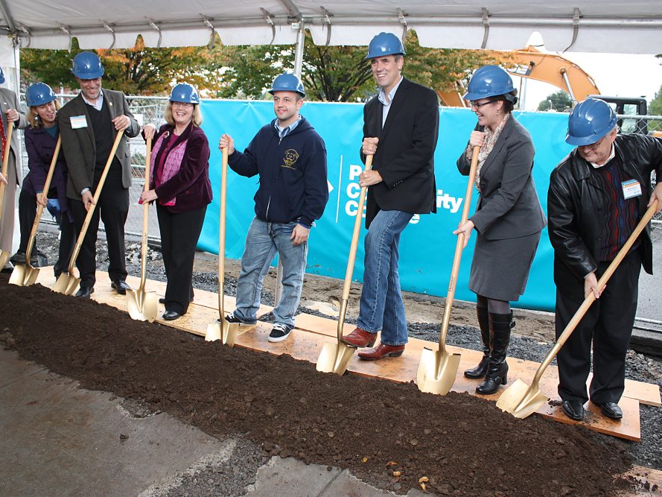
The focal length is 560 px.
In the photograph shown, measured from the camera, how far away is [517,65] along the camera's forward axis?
1394 centimetres

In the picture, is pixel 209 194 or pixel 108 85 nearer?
pixel 209 194

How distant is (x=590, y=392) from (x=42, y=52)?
57.1ft

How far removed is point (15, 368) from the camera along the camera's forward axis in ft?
12.9

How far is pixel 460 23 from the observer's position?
4251 mm

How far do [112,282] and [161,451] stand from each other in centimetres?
290

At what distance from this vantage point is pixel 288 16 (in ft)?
15.5

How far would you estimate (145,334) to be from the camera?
4.19 m

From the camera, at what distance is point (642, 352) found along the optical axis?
499cm

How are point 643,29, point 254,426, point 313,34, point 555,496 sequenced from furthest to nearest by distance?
point 313,34, point 643,29, point 254,426, point 555,496

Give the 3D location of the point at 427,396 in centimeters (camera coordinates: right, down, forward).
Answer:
(56, 86, 325)

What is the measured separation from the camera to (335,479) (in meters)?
2.80

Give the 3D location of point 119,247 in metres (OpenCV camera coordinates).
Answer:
(-2.04, -0.01, 5.37)

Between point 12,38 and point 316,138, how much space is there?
4.42 metres

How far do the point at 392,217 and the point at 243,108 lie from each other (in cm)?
375

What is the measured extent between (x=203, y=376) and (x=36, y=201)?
11.8 feet

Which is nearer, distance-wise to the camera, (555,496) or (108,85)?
(555,496)

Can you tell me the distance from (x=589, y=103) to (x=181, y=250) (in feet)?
10.6

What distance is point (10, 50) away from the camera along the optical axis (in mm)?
6363

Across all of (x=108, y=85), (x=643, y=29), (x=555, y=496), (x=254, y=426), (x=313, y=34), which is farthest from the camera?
(x=108, y=85)

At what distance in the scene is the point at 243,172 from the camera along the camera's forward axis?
176 inches

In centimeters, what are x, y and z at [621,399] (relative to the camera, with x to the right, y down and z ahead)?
(186, 97, 359)
